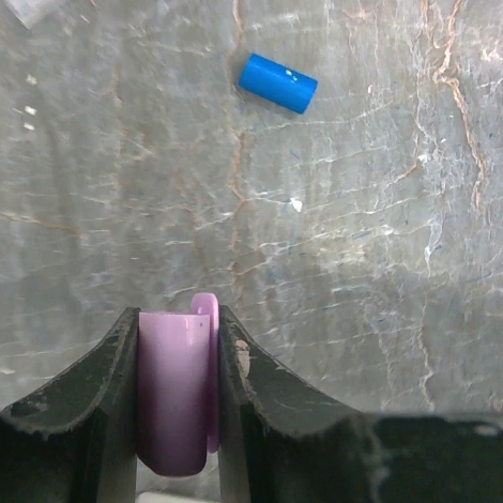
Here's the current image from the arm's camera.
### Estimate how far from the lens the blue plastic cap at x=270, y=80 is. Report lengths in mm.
190

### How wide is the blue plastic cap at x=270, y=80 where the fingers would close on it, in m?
0.014

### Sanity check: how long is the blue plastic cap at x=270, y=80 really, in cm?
3.0

